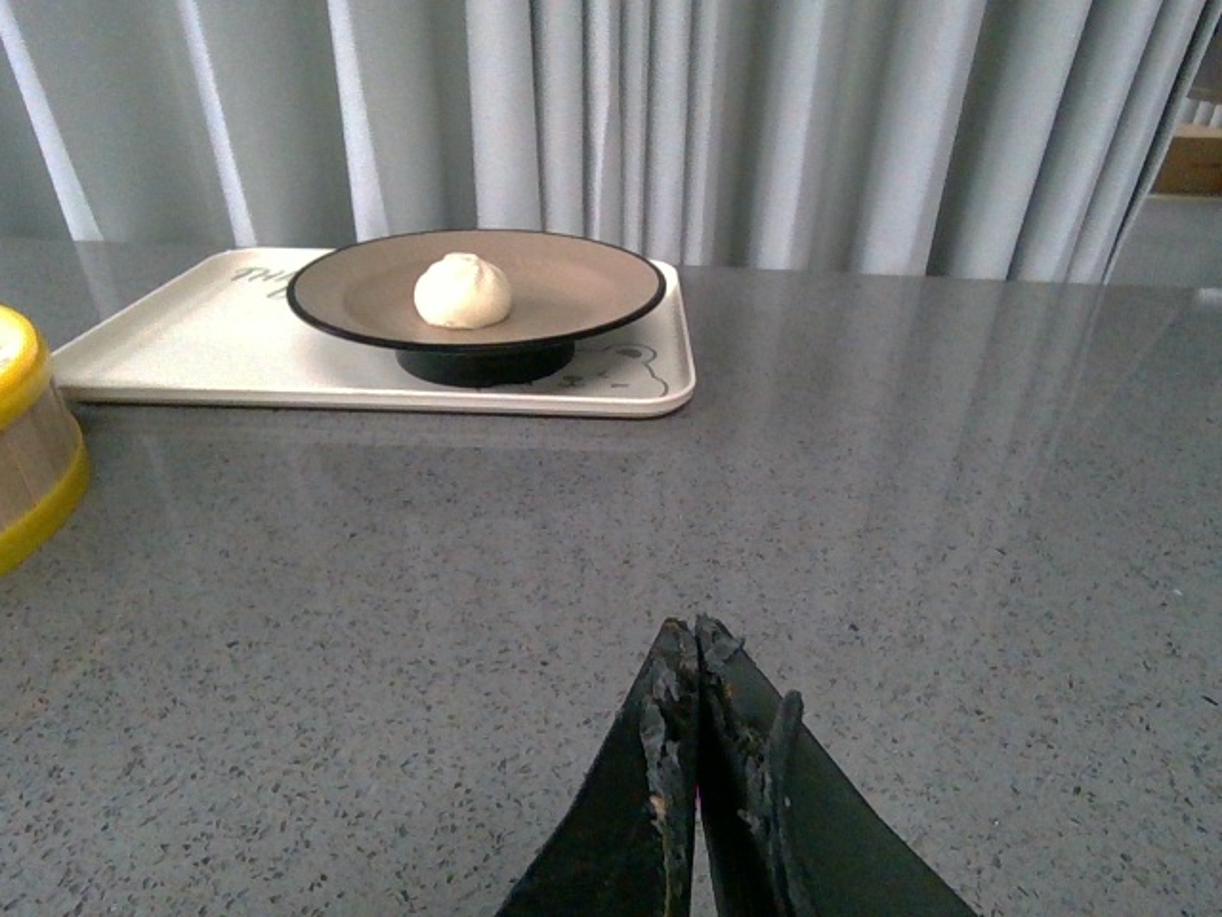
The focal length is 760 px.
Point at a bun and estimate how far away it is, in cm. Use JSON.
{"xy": [464, 293], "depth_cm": 44.7}
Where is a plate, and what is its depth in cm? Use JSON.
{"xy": [590, 289], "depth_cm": 51.0}
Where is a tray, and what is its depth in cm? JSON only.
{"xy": [209, 337], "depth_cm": 50.0}
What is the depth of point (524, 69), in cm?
59.2
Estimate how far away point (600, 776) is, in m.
0.071
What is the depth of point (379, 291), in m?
0.487
